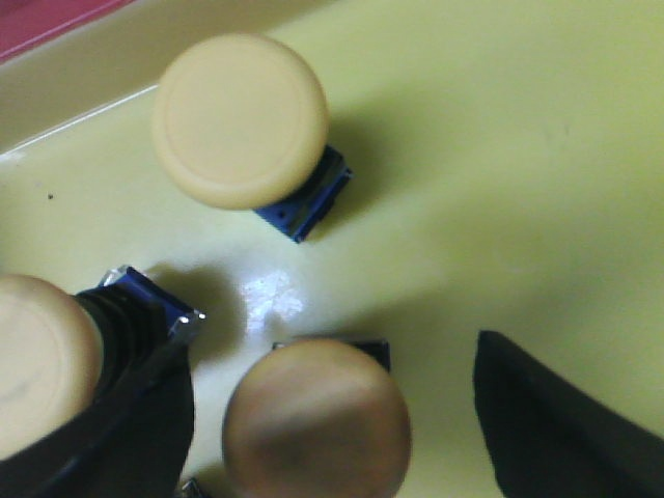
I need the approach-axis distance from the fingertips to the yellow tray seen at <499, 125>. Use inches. 3.5 inches.
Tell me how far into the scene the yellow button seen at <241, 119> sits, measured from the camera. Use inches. 4.4 inches.
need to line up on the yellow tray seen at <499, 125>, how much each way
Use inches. 2.3 inches to the right and 1.7 inches up.
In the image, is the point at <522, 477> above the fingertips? No.
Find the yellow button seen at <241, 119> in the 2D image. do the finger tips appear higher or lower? Lower.
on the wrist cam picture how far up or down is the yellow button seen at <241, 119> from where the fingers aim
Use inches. 2.2 inches up.
